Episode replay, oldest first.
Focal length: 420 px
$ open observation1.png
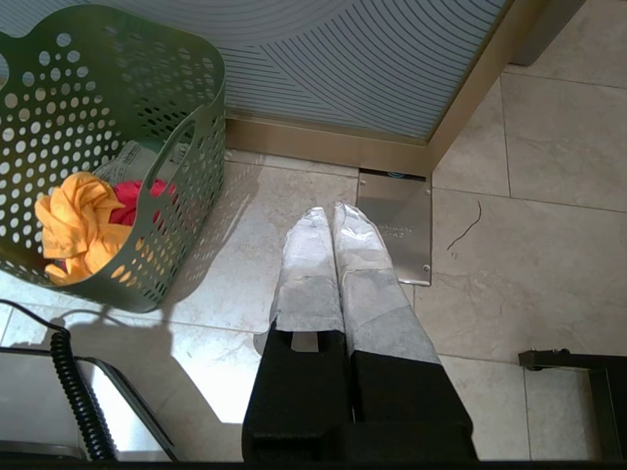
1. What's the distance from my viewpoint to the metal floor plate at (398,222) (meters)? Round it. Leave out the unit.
0.87
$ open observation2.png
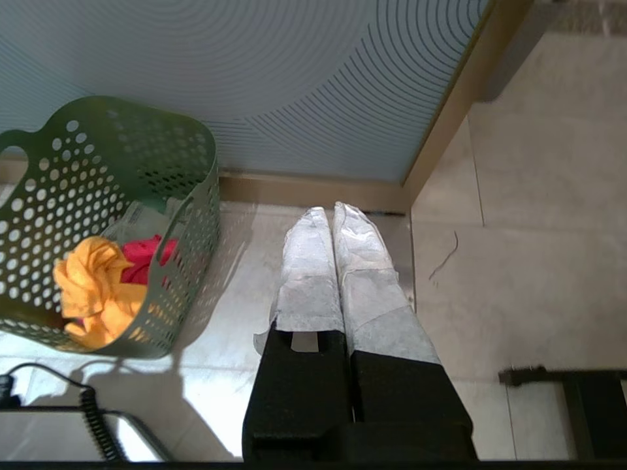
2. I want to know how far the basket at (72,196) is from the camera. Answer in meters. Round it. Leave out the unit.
0.74
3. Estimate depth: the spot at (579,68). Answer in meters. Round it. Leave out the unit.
1.24
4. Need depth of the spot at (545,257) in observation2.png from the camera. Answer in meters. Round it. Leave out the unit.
0.97
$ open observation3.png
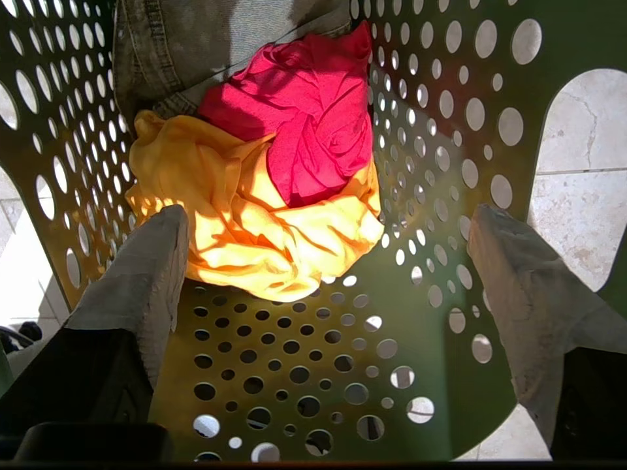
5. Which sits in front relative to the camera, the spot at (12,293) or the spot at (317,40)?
spot at (317,40)
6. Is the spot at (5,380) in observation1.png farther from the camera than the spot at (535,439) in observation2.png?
no
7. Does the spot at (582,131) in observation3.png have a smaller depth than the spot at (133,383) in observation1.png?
yes
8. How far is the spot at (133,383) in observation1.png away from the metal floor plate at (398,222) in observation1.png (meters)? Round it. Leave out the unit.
0.58
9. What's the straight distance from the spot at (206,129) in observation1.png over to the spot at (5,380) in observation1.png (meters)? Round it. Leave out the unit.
0.39
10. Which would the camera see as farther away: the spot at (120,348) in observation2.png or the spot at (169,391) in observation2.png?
spot at (169,391) in observation2.png
